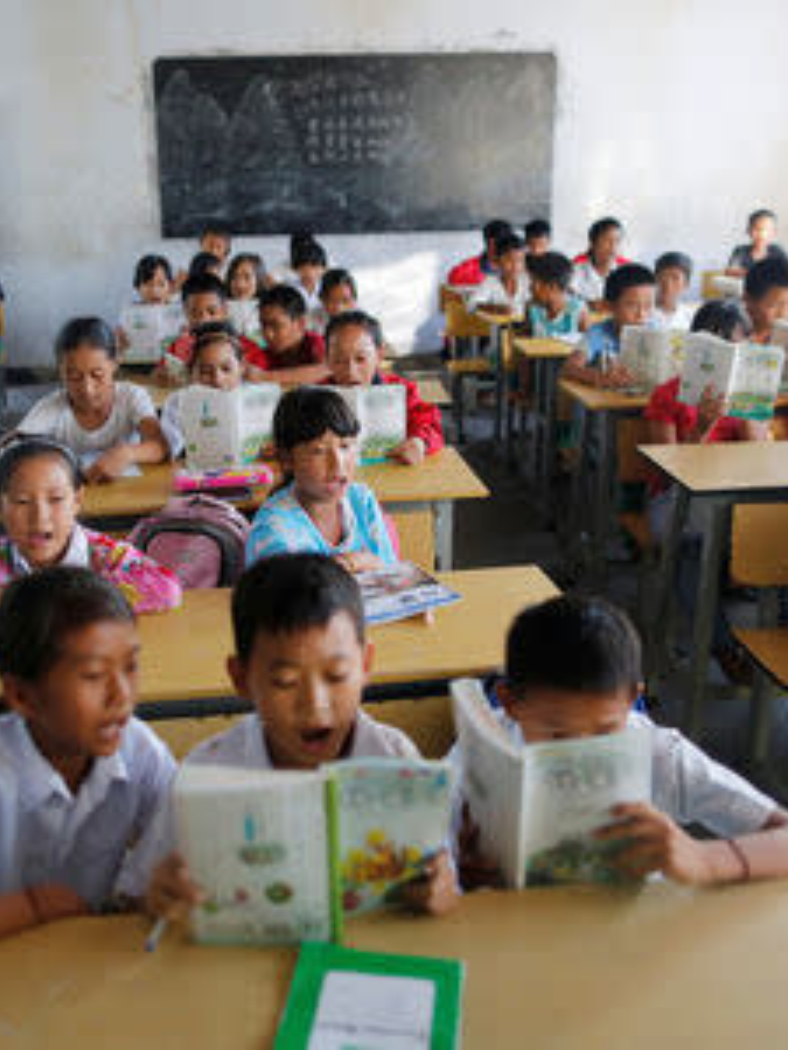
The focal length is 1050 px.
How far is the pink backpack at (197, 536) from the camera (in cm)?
229.5
